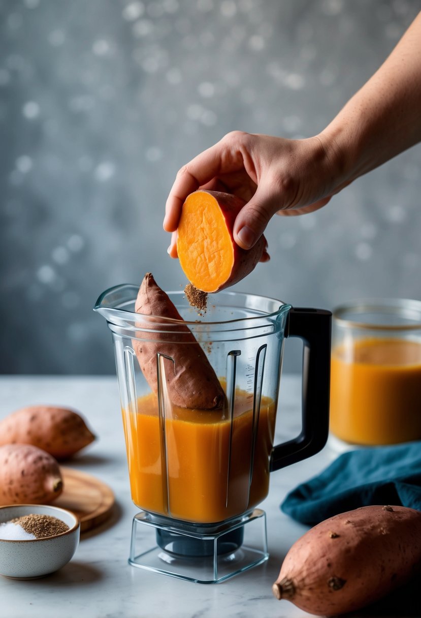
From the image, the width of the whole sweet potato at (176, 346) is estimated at 5 cm.
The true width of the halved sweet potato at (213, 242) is 7 cm.
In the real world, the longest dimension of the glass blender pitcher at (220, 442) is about 23 cm.
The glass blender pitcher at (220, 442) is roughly 16 cm across.
